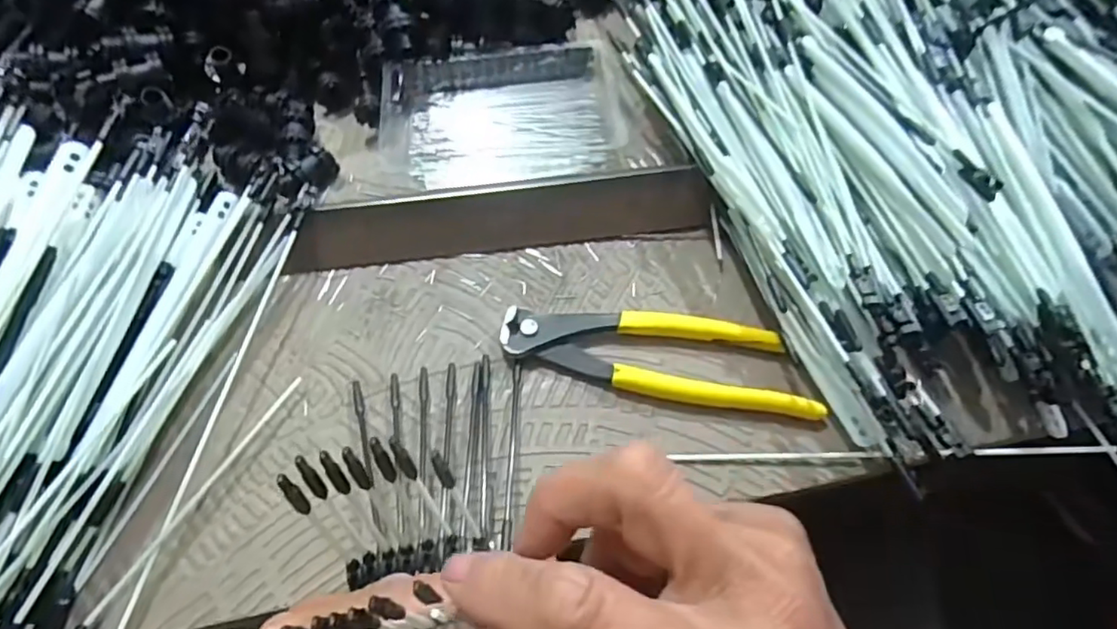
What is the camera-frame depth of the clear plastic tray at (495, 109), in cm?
40.2
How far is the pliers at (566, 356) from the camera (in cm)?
32.5
